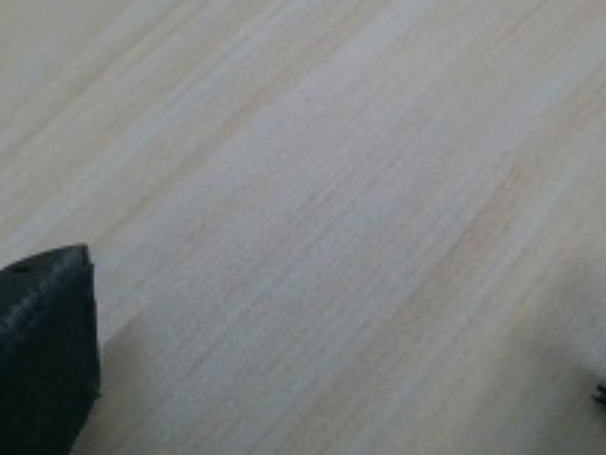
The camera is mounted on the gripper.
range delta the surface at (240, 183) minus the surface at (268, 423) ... 2.1 centimetres
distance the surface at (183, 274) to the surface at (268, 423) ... 3.0 centimetres
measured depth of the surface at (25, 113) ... 13.0 centimetres
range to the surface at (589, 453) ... 10.1 centimetres
